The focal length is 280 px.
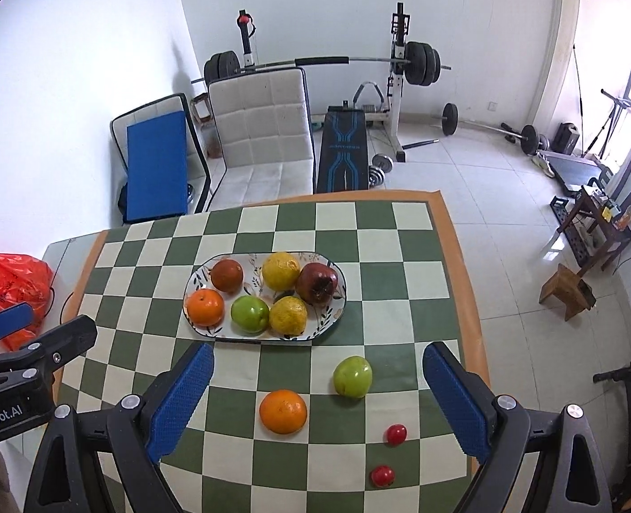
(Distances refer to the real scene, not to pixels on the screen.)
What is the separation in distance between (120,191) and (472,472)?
155.2 centimetres

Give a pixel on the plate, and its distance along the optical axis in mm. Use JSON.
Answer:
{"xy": [197, 328], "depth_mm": 409}

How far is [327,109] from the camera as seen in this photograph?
1896 millimetres

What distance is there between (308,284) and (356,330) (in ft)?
0.353

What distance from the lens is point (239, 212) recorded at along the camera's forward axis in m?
0.585

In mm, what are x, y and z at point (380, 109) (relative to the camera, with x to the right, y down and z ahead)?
(520, -1188, 1957)

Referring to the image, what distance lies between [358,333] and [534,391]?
1178mm

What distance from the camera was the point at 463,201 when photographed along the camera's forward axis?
5.133ft

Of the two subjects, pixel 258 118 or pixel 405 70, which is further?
pixel 405 70

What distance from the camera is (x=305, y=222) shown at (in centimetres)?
55.5

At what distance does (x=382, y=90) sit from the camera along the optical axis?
6.159ft

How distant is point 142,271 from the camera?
0.518 meters

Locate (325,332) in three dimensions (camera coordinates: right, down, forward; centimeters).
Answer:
(1.6, 11.9, 42.2)

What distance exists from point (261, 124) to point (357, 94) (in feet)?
3.879

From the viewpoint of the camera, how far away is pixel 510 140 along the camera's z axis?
6.659 ft

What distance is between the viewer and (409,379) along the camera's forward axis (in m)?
0.366

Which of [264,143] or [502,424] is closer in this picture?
[502,424]

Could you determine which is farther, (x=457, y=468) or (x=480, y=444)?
(x=457, y=468)
